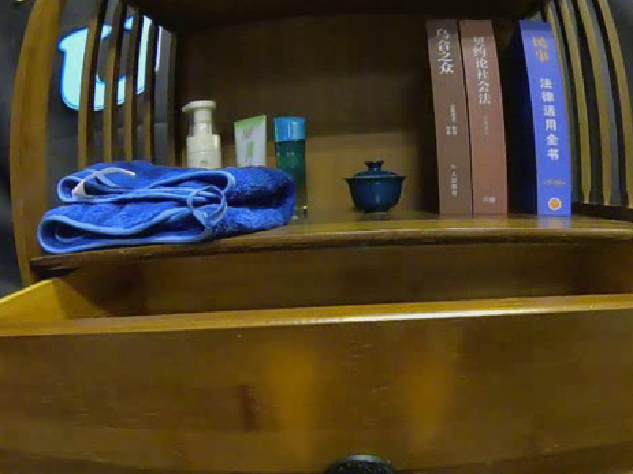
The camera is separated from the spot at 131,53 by 0.484 m.
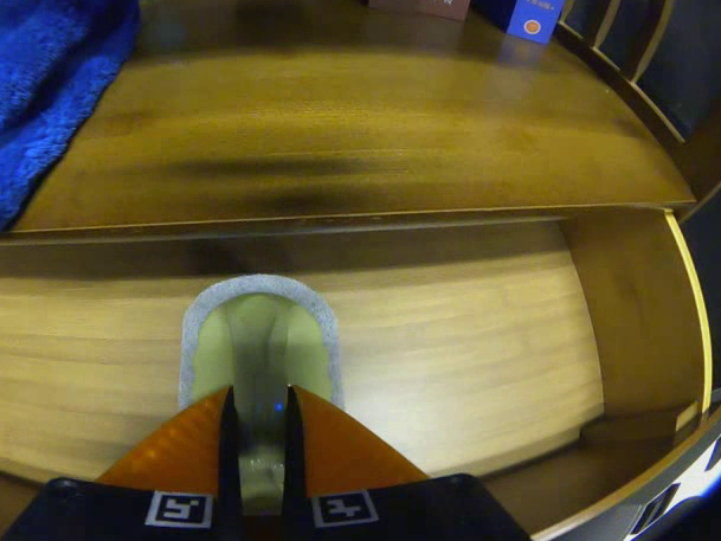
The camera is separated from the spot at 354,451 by 0.097 m.
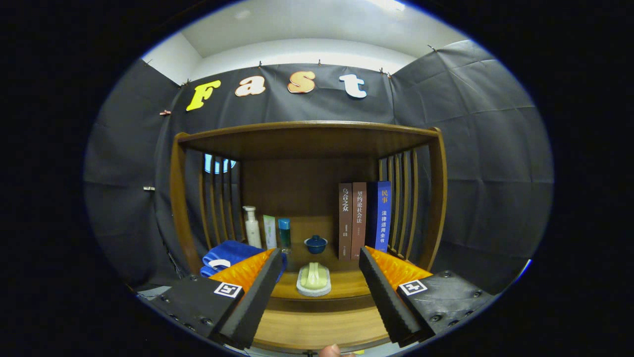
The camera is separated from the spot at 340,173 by 0.580 m.
